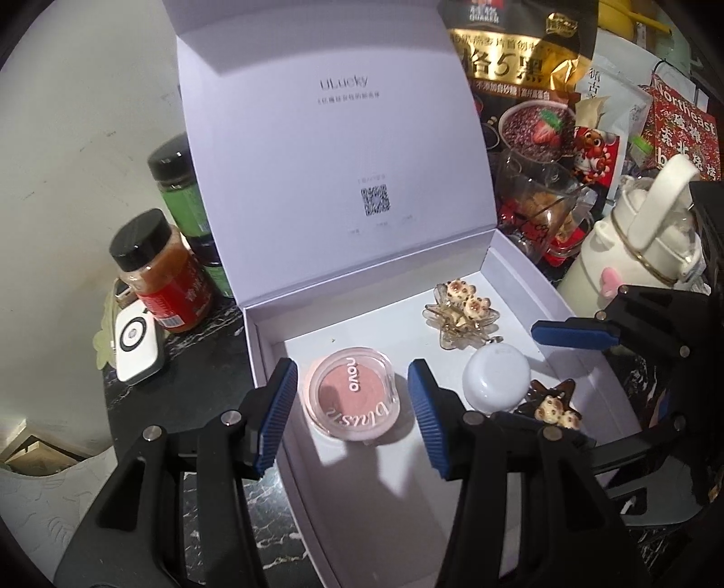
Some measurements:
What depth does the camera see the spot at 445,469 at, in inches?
2.4 inches

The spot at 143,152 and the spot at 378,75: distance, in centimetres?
26.2 centimetres

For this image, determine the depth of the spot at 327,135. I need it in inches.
6.4 inches

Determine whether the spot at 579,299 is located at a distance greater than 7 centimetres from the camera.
yes

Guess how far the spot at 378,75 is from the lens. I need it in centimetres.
15.7 centimetres

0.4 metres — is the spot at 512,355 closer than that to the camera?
yes

